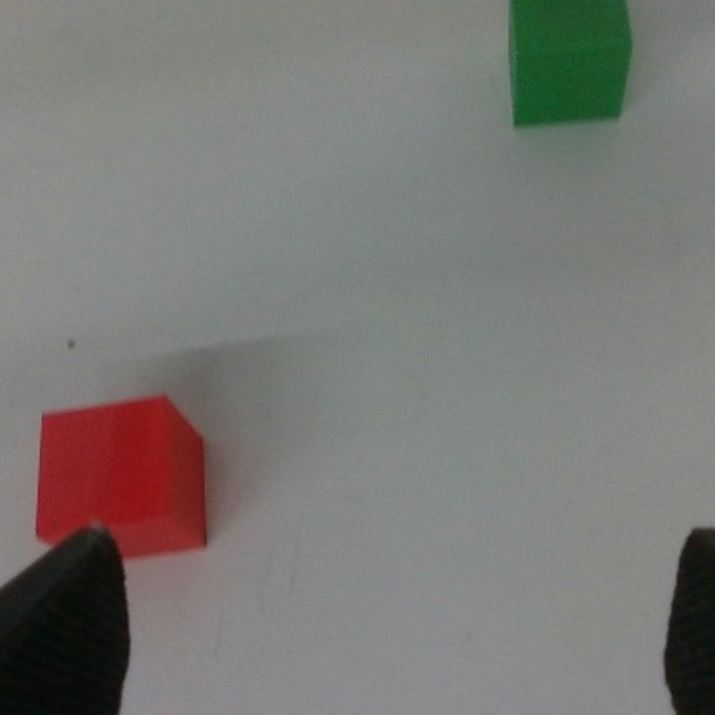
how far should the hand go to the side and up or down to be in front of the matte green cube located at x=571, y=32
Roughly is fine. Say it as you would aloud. Eighty-nine millimetres to the right / sixty-seven millimetres up
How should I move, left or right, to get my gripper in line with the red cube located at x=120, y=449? Left
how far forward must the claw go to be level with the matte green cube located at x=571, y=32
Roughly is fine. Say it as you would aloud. Three hundred fifteen millimetres
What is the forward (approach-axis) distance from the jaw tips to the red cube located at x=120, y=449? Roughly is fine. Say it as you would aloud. Two hundred four millimetres
